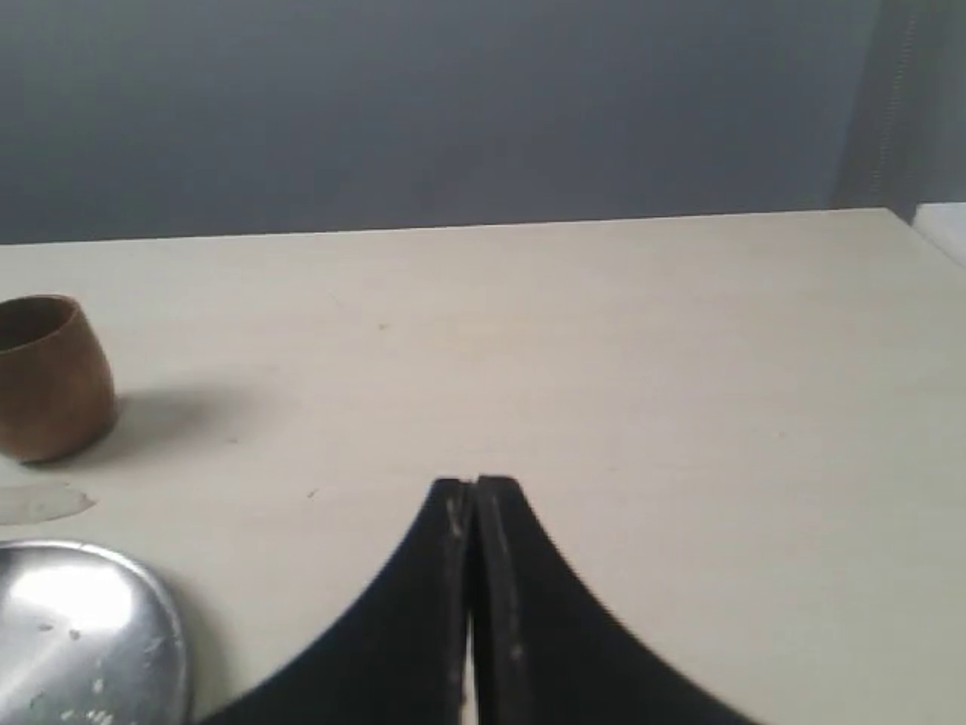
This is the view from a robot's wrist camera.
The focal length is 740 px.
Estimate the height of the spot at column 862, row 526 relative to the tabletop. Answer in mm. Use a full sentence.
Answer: Relative to the tabletop, the height of the spot at column 862, row 526 is 0 millimetres.
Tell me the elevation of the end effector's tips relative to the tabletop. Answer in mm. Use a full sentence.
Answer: The fingertips are 184 millimetres off the tabletop.
